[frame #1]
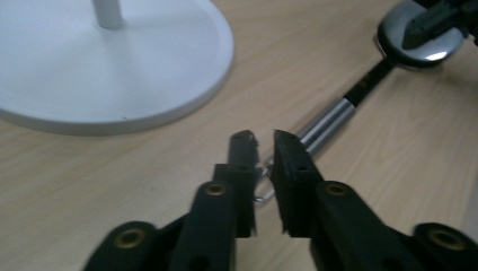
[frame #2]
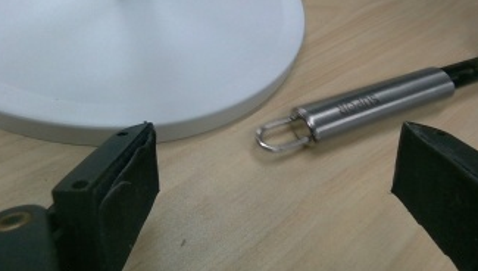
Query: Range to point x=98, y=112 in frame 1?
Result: 15.0 cm.
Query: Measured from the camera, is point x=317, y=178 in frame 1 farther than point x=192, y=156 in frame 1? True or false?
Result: False
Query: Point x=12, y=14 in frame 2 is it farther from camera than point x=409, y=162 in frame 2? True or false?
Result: True
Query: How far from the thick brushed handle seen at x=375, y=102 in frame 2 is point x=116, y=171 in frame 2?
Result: It comes to 13.0 cm.
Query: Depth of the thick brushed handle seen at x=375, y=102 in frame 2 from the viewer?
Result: Approximately 15.7 cm.
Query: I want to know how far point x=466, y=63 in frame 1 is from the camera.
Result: Approximately 35.1 cm.
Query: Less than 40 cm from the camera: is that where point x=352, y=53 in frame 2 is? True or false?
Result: True
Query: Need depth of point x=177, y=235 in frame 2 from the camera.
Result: I'd estimate 11.7 cm.
